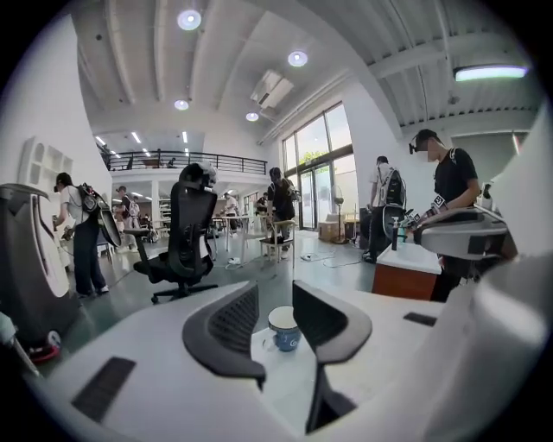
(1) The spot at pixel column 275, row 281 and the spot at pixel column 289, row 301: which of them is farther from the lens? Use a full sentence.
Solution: Of the spot at pixel column 275, row 281 and the spot at pixel column 289, row 301, the one with the larger depth is the spot at pixel column 275, row 281.
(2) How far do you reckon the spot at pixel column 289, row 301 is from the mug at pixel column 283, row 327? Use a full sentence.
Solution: The segment joining the spot at pixel column 289, row 301 and the mug at pixel column 283, row 327 has a length of 1.03 m.
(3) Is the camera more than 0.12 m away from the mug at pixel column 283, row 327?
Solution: Yes
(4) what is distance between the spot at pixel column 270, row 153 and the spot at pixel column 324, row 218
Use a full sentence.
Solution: Going straight from the spot at pixel column 270, row 153 to the spot at pixel column 324, row 218 covers 4.76 m.
